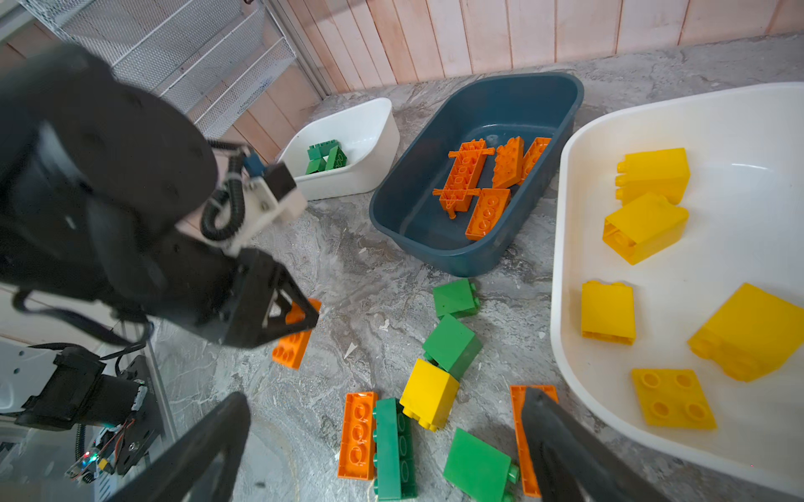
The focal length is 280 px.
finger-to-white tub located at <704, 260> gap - 11.0 in
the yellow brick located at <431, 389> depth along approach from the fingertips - 3.7 in
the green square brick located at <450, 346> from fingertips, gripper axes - right 2.4 in, down 3.7 in, forward 4.6 in
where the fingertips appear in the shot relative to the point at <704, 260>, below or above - below
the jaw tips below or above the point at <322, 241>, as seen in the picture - below
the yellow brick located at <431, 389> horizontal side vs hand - right
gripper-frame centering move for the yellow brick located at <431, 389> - right 1.7 in, down 4.5 in
